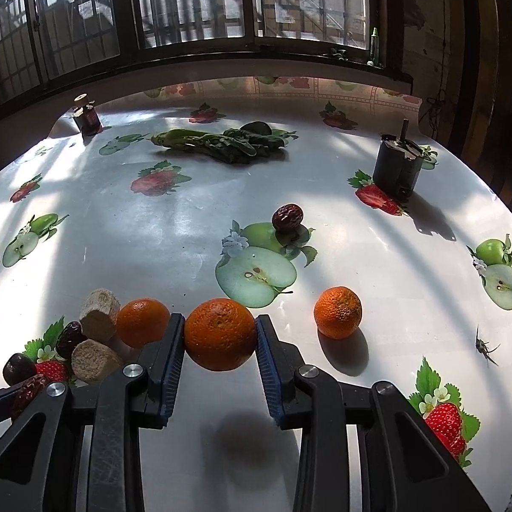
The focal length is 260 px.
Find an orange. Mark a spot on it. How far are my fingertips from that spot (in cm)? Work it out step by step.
Where the fingertips would meet: pixel (219, 325), depth ≈ 12.9 cm
Orange: pixel (220, 330), depth ≈ 10.3 cm
Forward = object depth - fingertip depth = 10.3 - 12.9 = -2.6 cm
Right of the fingertips ≈ 0.0 cm
Down from the fingertips ≈ -0.5 cm
Total distance = √(forward² + right² + down²) = √((-2.6)² + 0.0² + (-0.5)²) = 2.6 cm
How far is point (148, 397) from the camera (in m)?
0.070
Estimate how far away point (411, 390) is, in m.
0.112
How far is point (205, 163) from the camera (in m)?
0.323
